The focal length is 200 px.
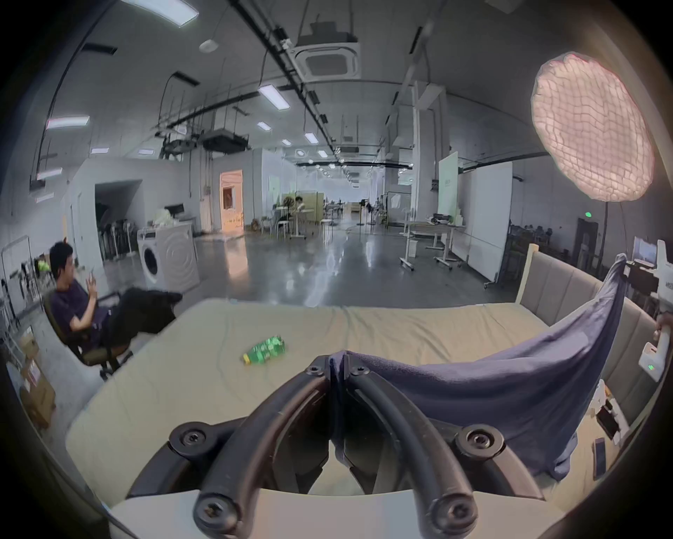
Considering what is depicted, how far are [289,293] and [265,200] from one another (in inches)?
203.29

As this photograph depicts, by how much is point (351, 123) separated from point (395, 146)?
187.8 cm

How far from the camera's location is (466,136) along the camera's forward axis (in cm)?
510.1

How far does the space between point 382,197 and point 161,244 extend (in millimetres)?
6450

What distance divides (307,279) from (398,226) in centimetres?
508.4

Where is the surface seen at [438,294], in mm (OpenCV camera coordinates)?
(1212, 292, 2182)

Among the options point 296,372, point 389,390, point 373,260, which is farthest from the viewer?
point 373,260

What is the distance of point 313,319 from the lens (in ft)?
2.947

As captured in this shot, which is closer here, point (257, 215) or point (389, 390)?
point (389, 390)

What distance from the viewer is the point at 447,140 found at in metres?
4.499

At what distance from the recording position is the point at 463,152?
5481 millimetres

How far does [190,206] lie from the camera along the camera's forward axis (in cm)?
551.5

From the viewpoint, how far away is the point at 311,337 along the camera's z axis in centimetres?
76.7

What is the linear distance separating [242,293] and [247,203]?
518.5cm

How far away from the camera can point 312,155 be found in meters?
6.699

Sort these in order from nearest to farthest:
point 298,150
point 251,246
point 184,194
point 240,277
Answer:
1. point 240,277
2. point 251,246
3. point 184,194
4. point 298,150

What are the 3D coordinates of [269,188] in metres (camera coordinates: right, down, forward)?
(-2.359, -2.876, 6.374)

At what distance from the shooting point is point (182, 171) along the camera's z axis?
16.641ft

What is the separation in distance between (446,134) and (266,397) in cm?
683.1

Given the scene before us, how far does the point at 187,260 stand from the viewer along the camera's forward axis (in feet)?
6.656

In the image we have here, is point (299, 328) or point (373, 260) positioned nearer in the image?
point (299, 328)

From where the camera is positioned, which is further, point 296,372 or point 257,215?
point 257,215

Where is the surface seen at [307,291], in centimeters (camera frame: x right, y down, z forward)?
(-35.1, 24.5, 234.4)
